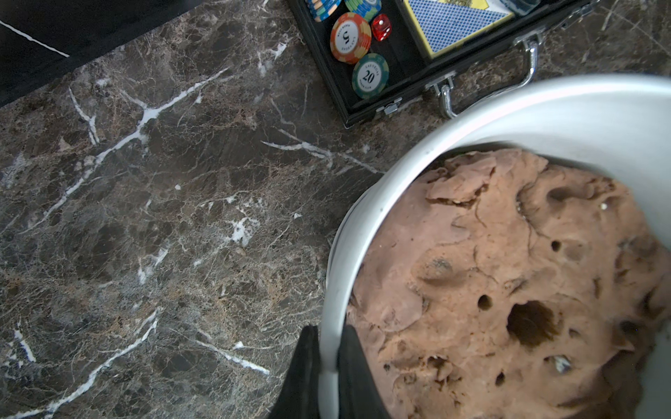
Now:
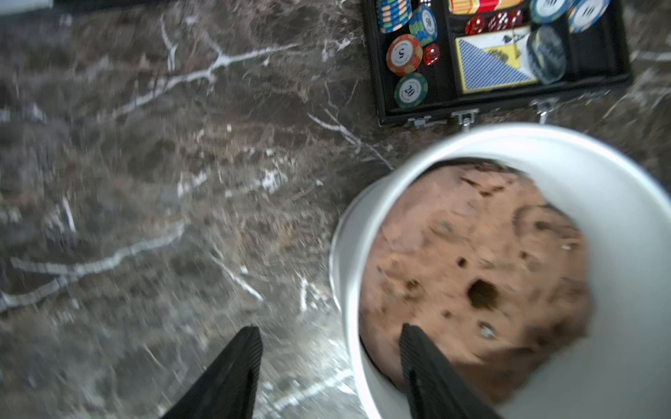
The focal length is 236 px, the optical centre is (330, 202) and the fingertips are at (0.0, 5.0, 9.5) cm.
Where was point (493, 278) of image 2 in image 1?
[532, 295]
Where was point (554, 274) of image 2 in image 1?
[605, 247]
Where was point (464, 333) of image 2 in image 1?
[533, 387]
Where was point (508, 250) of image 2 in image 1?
[532, 253]
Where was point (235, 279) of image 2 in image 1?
[231, 358]
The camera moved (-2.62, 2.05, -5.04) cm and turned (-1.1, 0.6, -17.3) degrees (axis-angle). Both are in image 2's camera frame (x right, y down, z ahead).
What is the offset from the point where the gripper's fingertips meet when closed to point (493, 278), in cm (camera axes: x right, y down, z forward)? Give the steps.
In image 1: (532, 295)
Lens distortion: small
Without the rotation = (532, 295) rotated by (1.1, -0.6, 17.3) degrees = (491, 343)
Disparity in y = 343 - 278 = 65 px
Pixels from centre = 343 - 202 = 141 px
Depth = (focal length · move down - pixels from centre · move ahead) / disparity = (236 · 2.05 - 141 · (-5.04)) / 65 = (483.8 - (-710.64)) / 65 = 1194.44 / 65 = 18.4 cm
Right of the camera ≈ 12.8 cm
Down from the camera ≈ 5.6 cm
From the fingertips = (right, down, depth) - fingertips = (12.8, 5.6, 18.4) - (0.0, 5.0, 9.5) = (12.8, 0.6, 8.9) cm
Between the fingers? no
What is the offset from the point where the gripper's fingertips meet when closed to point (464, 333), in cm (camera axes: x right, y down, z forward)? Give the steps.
In image 1: (533, 387)
Lens distortion: small
Without the rotation = (533, 387) rotated by (1.1, -0.6, 17.3) degrees = (464, 429)
Disparity in y = 429 - 333 = 96 px
Pixels from centre = 429 - 202 = 227 px
Depth = (focal length · move down - pixels from centre · move ahead) / disparity = (236 · 2.05 - 227 · (-5.04)) / 96 = (483.8 - (-1144.08)) / 96 = 1627.88 / 96 = 17.0 cm
Right of the camera ≈ 9.8 cm
Down from the camera ≈ 8.9 cm
From the fingertips = (right, down, depth) - fingertips = (9.8, 8.9, 17.0) - (0.0, 5.0, 9.5) = (9.8, 3.9, 7.5) cm
Between the fingers? no
